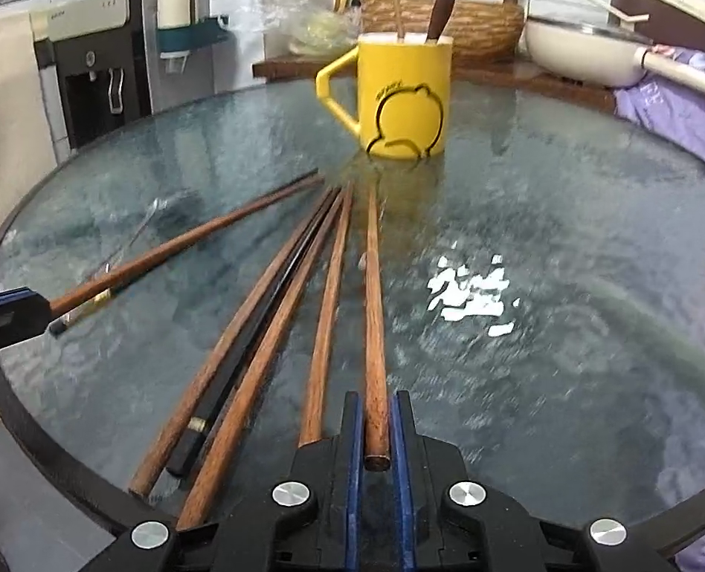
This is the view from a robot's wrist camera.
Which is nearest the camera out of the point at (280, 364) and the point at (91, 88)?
the point at (280, 364)

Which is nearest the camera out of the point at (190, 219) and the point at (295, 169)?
the point at (190, 219)

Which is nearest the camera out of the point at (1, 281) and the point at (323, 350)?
the point at (323, 350)

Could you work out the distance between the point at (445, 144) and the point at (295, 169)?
6.0 inches

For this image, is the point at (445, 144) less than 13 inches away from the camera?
no

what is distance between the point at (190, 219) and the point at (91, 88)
36.8 inches

